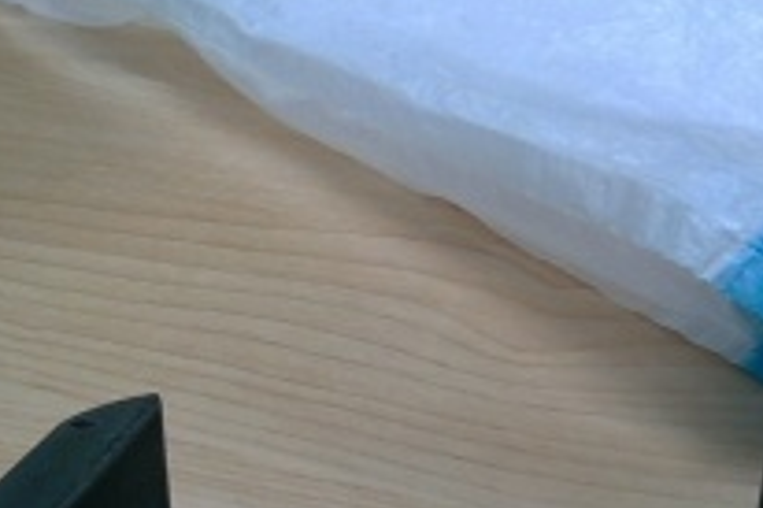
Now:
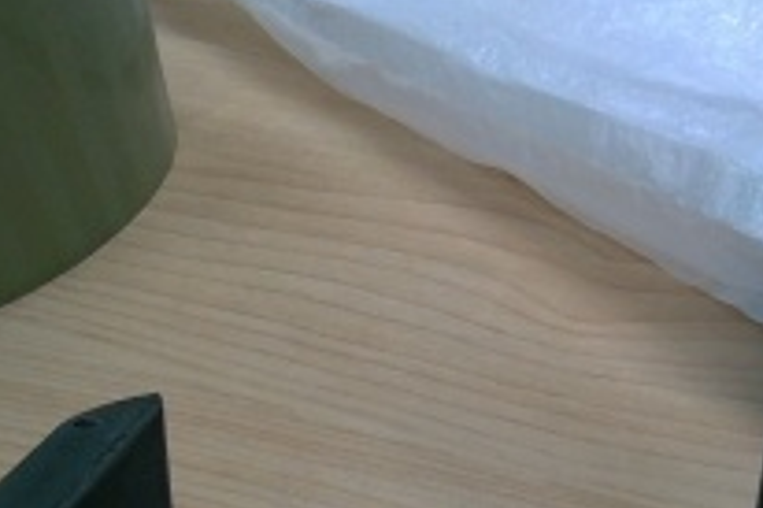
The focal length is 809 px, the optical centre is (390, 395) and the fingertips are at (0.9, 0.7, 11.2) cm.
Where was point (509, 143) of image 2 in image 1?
[449, 175]
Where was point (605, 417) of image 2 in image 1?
[550, 449]
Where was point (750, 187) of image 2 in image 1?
[677, 215]
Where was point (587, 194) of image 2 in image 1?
[526, 223]
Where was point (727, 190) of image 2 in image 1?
[656, 219]
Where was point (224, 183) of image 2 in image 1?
[171, 223]
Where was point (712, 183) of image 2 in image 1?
[642, 212]
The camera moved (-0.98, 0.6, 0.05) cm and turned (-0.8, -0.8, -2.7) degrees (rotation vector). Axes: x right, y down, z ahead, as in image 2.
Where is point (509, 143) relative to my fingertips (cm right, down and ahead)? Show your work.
In image 1: (449, 175)
Lens distortion: small
With the camera's turn undone = (449, 175) rotated by (0.8, 0.8, 2.7) degrees = (471, 166)
Parallax in x = 471 - 509 = -38 px
Pixels from centre = 471 - 390 = 81 px
Depth = (focal length * move right - pixels from centre * move ahead) / parallax = (809 * (-0.98) - 81 * 0.05) / (-38) = (-792.82 - 4.05) / (-38) = -796.87 / (-38) = 21.0 cm
Right of the camera = (x - centre x) * depth / focal length = (509 - 390) * 21.0 / 809 = 3.1 cm
Down from the camera = (y - centre y) * depth / focal length = (143 - 395) * 21.0 / 809 = -6.5 cm
From the fingertips = (right, down, depth) - fingertips = (3.1, -6.5, 21.0) - (0.9, 0.7, 11.2) = (2.2, -7.2, 9.8) cm
Would the fingertips close on that exact spot? no
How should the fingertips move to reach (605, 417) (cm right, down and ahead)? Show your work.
In image 1: (550, 449)
Lens distortion: small
With the camera's turn undone = (550, 449) rotated by (0.8, 0.8, 2.7) degrees = (559, 446)
Parallax in x = 559 - 605 = -46 px
Pixels from centre = 559 - 390 = 169 px
Depth = (focal length * move right - pixels from centre * move ahead) / parallax = (809 * (-0.98) - 169 * 0.05) / (-46) = (-792.82 - 8.45) / (-46) = -801.27 / (-46) = 17.4 cm
Right of the camera = (x - centre x) * depth / focal length = (605 - 390) * 17.4 / 809 = 4.6 cm
Down from the camera = (y - centre y) * depth / focal length = (417 - 395) * 17.4 / 809 = 0.5 cm
From the fingertips = (right, down, depth) - fingertips = (4.6, 0.5, 17.4) - (0.9, 0.7, 11.2) = (3.7, -0.2, 6.2) cm
Would the fingertips close on that exact spot? no
